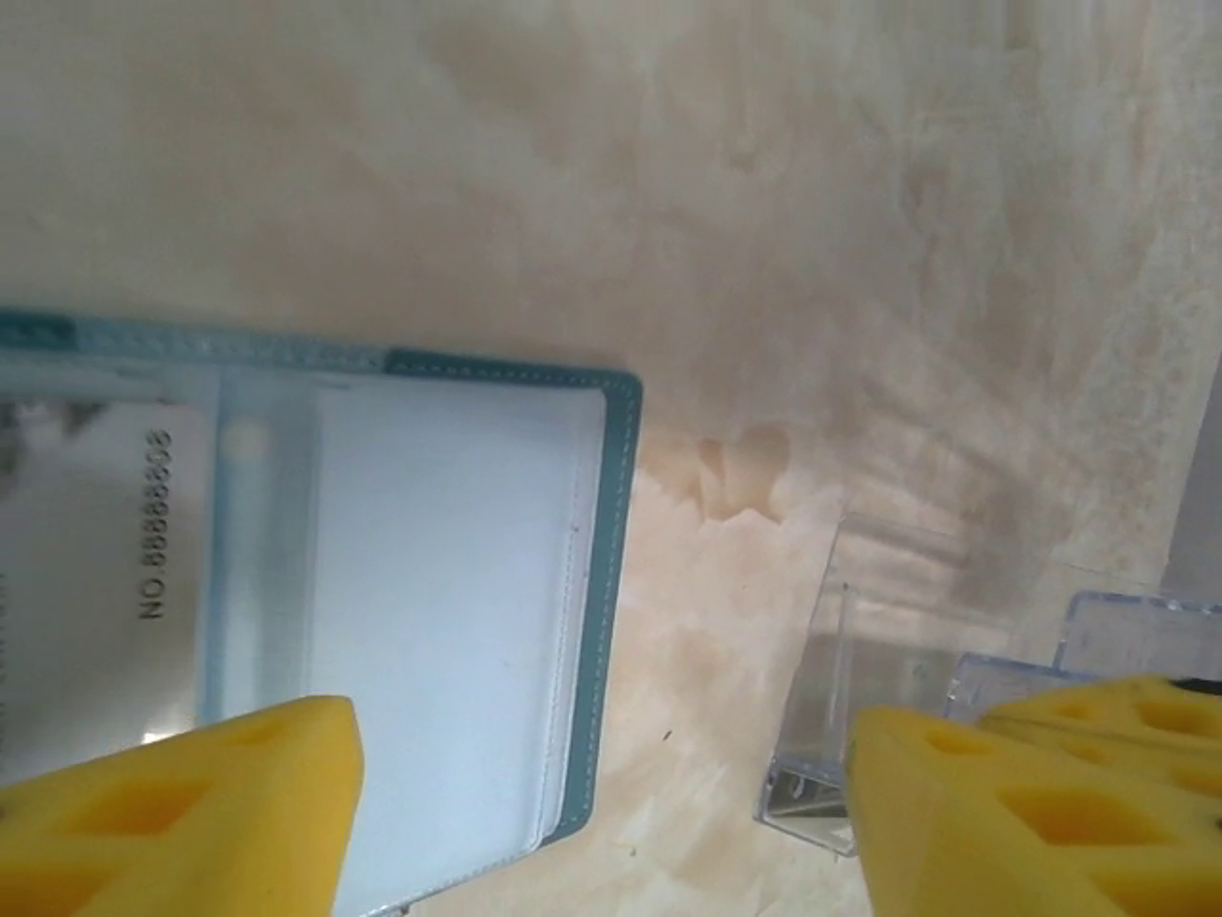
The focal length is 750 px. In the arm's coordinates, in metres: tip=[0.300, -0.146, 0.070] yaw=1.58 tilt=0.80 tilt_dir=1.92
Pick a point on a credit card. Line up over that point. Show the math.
Credit card: at (105, 574)
Where the gripper would land: (400, 617)
Offset right in the image ≈ -0.042 m
Offset up in the image ≈ 0.018 m
Image right, in the arm's axes = (cos(yaw), sin(yaw)) = (cos(1.58), sin(1.58)) = (-0.009, 1.000)
Image up, in the arm's axes = (-sin(yaw), cos(yaw)) = (-1.000, -0.009)
Move = offset right × image right + offset up × image up = -0.042 × (-0.009, 1.000) + 0.018 × (-1.000, -0.009) = (-0.018, -0.042) m
Target = tip + move = (0.300, -0.146) + (-0.018, -0.042) = (0.282, -0.188) m
Distance to move = √((-0.018)² + (-0.042)²) = 0.046 m
Lined up already (within 0.02 m)? 0.046 ≥ 0.02, so no
